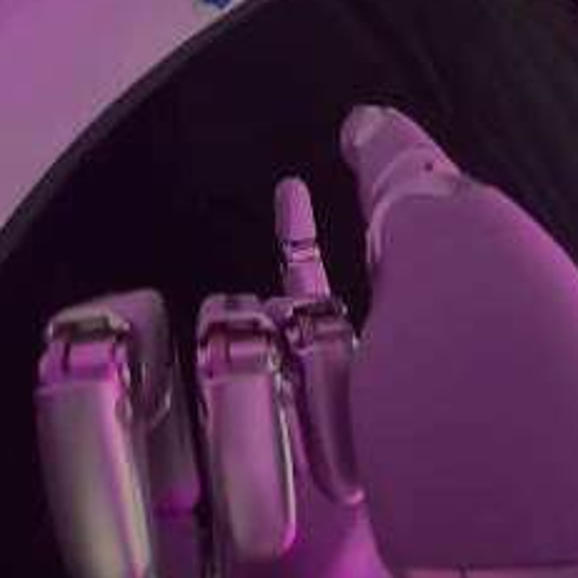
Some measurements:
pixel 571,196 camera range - 86.4 cm
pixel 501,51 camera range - 94.7 cm
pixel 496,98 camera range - 87.3 cm
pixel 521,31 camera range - 102.8 cm
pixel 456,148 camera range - 78.3 cm
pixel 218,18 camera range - 24.8 cm
